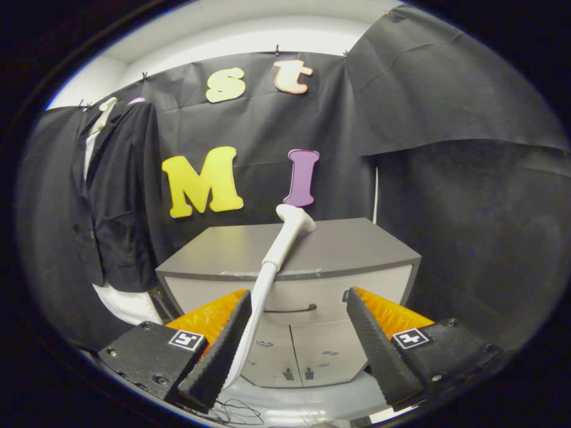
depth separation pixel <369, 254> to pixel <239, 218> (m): 0.49
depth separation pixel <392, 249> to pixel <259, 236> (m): 0.14
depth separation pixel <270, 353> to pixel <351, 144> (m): 0.37
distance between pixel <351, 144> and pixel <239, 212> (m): 0.59
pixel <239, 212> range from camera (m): 0.82
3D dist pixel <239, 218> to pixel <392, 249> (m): 0.64
